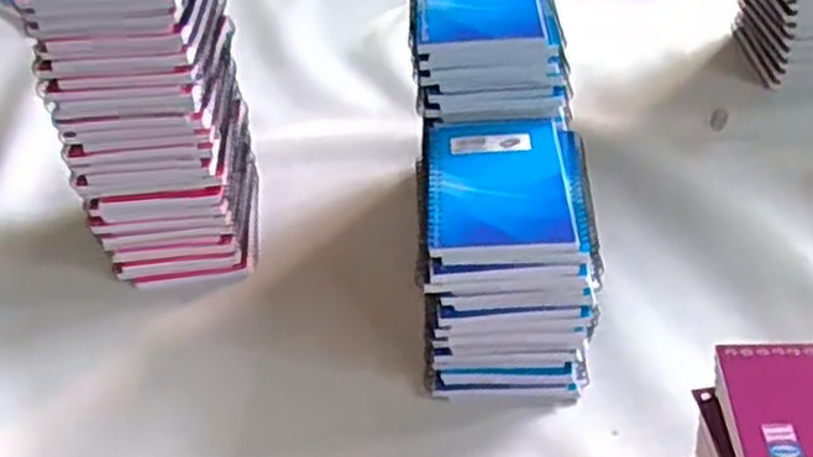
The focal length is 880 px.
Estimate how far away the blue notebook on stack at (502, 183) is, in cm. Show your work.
Endpoints: (425, 198), (572, 198)
Actual size ≈ 8.7 cm
Apparent size = 572 - 425 = 147 px
Depth = focal length × actual size / apparent size = 880 × 8.7 / 147 = 52.1 cm
